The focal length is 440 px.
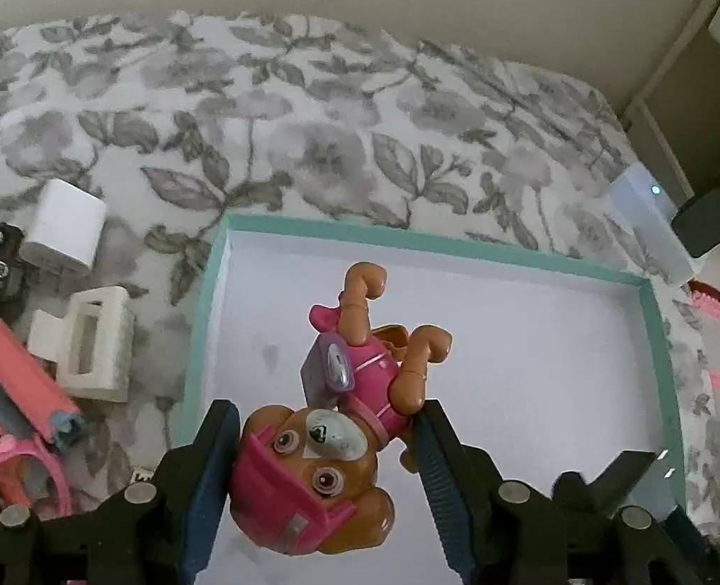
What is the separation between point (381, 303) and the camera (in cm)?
23.7

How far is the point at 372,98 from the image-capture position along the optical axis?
0.32 meters

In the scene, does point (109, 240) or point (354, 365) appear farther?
point (109, 240)

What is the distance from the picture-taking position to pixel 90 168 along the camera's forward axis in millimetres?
237

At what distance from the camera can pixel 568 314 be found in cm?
26.6

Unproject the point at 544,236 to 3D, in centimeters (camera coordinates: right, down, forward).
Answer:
(13.5, -4.1, 29.6)

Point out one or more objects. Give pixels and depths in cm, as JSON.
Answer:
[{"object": "teal-rimmed white tray", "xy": [659, 352], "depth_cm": 25.0}, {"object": "white charger", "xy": [65, 238], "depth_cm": 18.4}]

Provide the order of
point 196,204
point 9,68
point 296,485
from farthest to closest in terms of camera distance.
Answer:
point 9,68 > point 196,204 > point 296,485

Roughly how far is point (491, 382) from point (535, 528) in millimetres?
170

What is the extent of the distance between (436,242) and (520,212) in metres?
0.11

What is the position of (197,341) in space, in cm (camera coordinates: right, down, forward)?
(-7.0, 2.1, 17.8)

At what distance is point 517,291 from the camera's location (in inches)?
10.34

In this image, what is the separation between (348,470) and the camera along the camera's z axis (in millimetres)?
96

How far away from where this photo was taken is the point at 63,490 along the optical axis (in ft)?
0.47

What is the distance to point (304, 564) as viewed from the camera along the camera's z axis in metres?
0.17

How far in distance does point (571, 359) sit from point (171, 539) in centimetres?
25.2

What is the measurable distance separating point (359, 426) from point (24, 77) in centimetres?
40.4

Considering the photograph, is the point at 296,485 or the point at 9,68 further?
the point at 9,68
